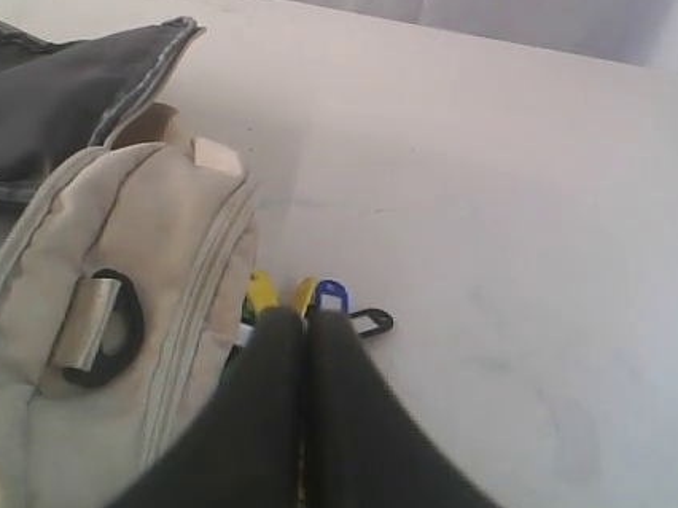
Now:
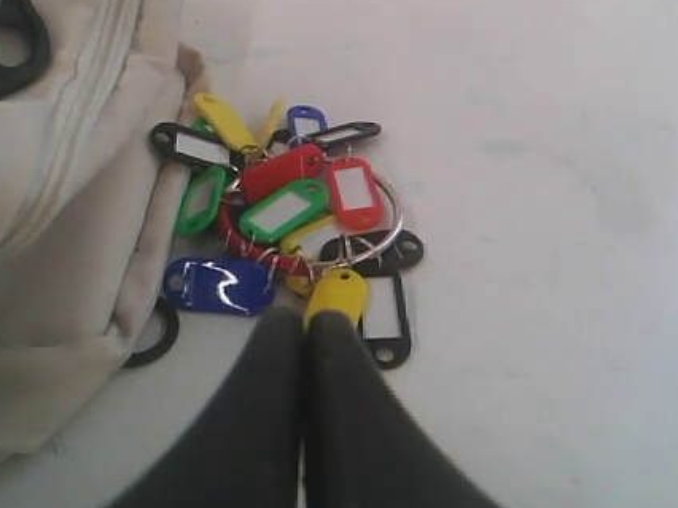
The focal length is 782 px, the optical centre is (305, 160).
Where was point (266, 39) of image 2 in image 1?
[310, 185]
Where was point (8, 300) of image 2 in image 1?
hidden
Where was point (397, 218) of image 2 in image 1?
hidden
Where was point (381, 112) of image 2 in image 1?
[396, 298]
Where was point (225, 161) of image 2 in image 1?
hidden
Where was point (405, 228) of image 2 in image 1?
hidden
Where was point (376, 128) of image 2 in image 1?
[389, 321]
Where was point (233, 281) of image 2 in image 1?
hidden
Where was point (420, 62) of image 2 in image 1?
[439, 246]
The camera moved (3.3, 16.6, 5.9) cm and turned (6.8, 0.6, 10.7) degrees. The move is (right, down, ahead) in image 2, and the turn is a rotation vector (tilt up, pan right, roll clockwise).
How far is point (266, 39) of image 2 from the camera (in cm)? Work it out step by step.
Match in image 1: (310, 185)
Lens distortion: small
Without the rotation = (310, 185) rotated by (-6.8, -0.6, -10.7) degrees = (315, 278)
Disparity in y = 278 − 39 = 239 px
Pixels from centre = 278 − 160 = 118 px
Depth = (focal length × move down − pixels from centre × move ahead) ÷ disparity = (782 × 16.6 − 118 × 5.9) ÷ 239 = (12981.2 − 696.2) ÷ 239 = 12285 ÷ 239 = 51.4 cm
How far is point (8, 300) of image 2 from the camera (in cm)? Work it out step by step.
Match in image 1: hidden, so can't triangulate
Estimated depth ≈ 27.6 cm
